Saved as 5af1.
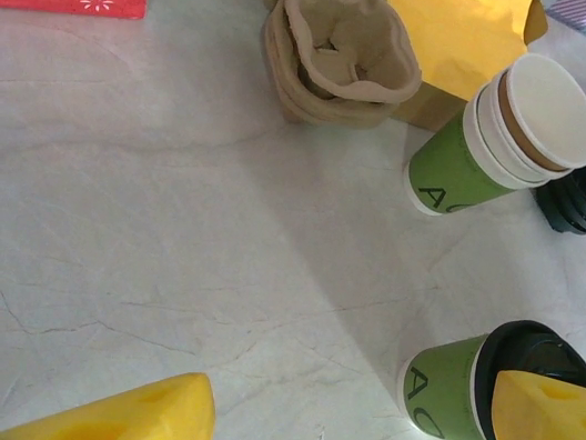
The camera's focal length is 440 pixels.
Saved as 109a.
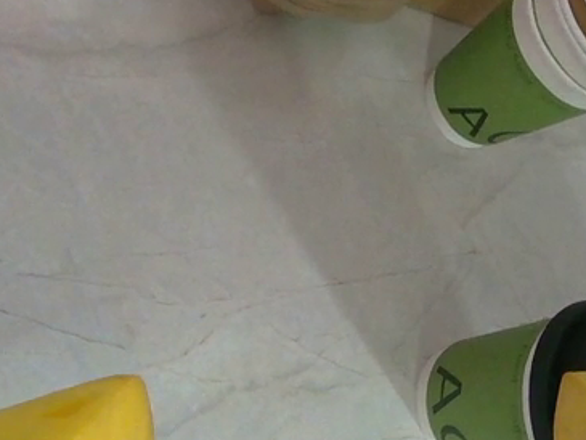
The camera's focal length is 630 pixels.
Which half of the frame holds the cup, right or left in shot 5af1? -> Right
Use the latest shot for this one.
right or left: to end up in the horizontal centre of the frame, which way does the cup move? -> Left
